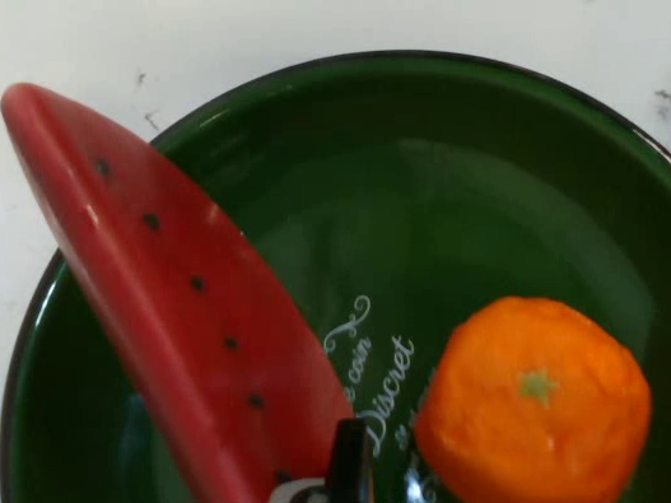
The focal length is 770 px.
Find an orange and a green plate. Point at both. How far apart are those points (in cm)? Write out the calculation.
Orange: at (534, 420), depth ≈ 18.8 cm
Green plate: at (409, 187), depth ≈ 26.2 cm
Difference in the image plane ≈ 7.4 cm
Depth difference = 26.2 - 18.8 = 7.4 cm
Straight-line distance = √(difference in the image plane² + depth difference²) = √(7.4² + 7.4²) = 10.5 cm
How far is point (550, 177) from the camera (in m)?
0.249
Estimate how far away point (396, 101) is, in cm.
25.6
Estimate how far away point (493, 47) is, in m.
0.279
